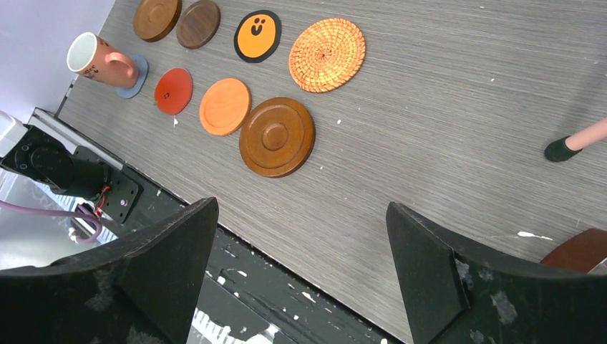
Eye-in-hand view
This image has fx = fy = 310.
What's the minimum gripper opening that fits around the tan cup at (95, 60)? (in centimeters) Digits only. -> 6.1
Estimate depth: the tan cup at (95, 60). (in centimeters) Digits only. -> 47.7
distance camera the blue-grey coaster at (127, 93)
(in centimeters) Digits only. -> 55.9
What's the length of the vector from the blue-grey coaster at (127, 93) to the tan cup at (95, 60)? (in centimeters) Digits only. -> 8.8
